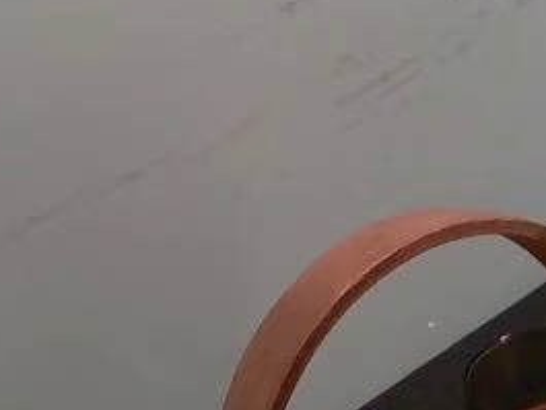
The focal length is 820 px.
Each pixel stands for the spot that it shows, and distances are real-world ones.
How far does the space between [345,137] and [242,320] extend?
0.10 meters

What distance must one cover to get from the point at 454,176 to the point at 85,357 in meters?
0.22

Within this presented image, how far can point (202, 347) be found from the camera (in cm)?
40.4

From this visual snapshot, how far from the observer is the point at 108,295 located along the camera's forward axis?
376 mm

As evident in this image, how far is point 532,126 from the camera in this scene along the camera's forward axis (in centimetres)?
46.7

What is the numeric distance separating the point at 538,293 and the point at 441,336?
62mm

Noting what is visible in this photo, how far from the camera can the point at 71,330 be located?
372 mm

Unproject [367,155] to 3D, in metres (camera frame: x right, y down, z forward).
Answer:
(0.047, -0.025, 0.423)

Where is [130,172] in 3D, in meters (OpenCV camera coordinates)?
(-0.065, -0.015, 0.368)

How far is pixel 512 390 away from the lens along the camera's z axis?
332 mm

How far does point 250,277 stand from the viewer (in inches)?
16.02

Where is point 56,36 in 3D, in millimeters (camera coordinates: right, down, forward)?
(-93, -73, 341)

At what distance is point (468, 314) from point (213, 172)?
17.8cm

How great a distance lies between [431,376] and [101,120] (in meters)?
0.22

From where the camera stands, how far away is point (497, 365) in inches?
13.07

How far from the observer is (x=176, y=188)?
0.38 meters

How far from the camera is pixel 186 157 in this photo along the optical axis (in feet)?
1.24

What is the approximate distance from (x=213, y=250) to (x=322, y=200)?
6.2 cm
